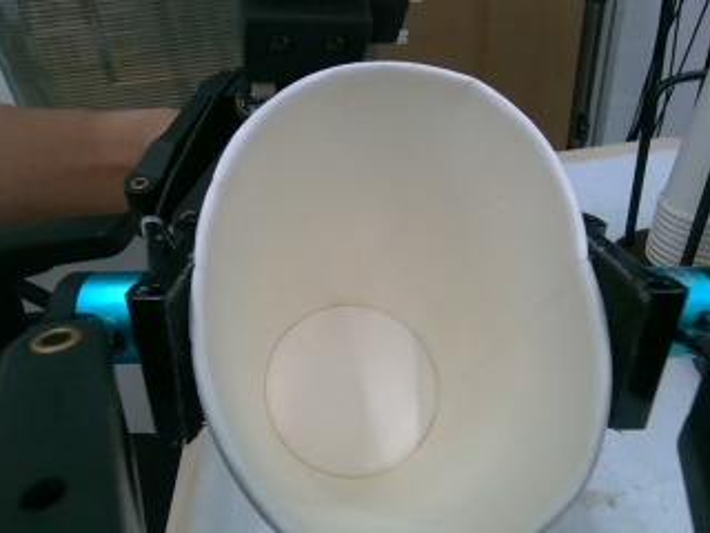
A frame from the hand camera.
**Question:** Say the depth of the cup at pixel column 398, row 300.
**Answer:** 17 centimetres

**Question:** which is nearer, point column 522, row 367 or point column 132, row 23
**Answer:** point column 522, row 367

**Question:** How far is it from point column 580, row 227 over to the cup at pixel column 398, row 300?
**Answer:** 8 centimetres

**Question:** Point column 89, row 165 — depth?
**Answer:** 30 centimetres

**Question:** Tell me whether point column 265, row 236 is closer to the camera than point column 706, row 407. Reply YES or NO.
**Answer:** NO

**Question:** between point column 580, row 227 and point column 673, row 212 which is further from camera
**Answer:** point column 673, row 212

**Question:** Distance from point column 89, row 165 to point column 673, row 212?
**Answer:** 37 centimetres

